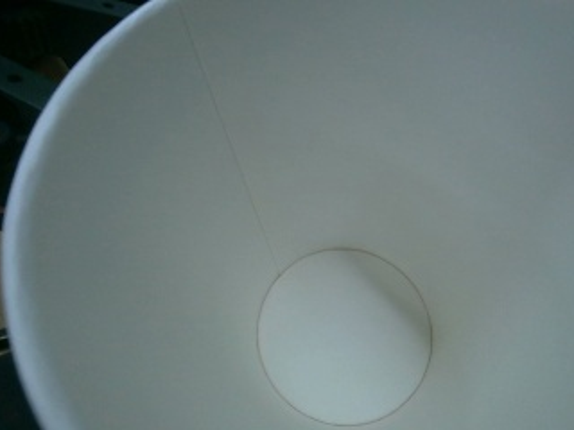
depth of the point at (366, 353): 12.9 centimetres
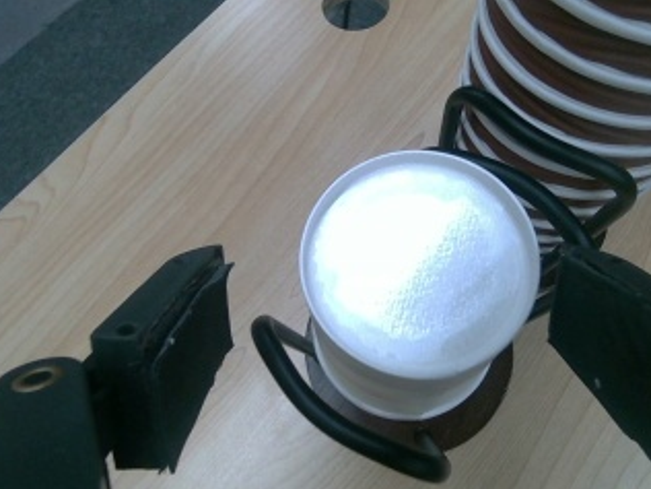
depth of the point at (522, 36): 12.1 centimetres
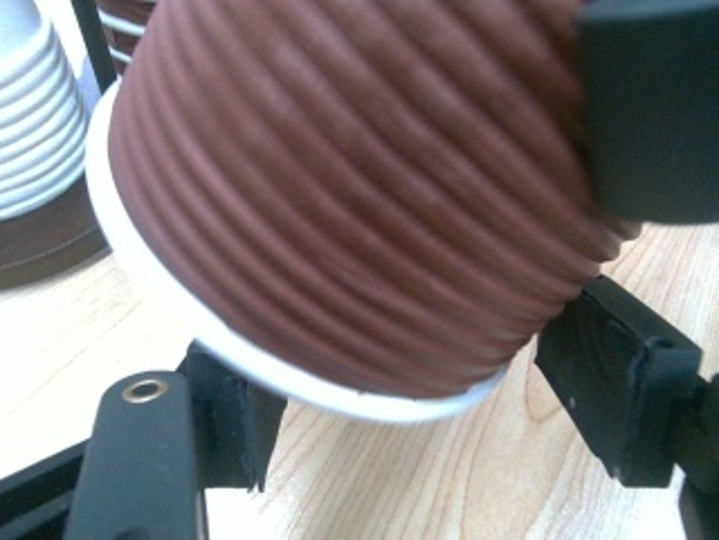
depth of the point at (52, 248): 16.3 centimetres
